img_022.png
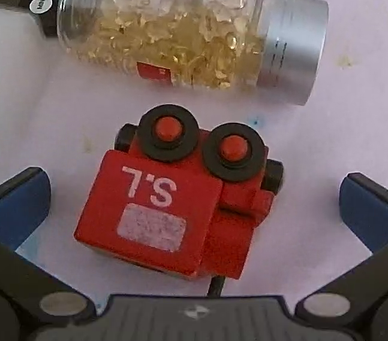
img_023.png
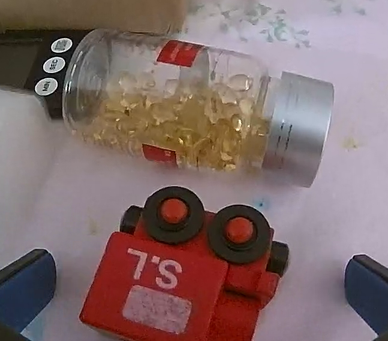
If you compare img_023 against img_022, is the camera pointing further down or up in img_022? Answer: down
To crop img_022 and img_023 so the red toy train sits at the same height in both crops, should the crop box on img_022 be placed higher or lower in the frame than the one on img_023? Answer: higher
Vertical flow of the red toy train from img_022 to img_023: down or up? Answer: down
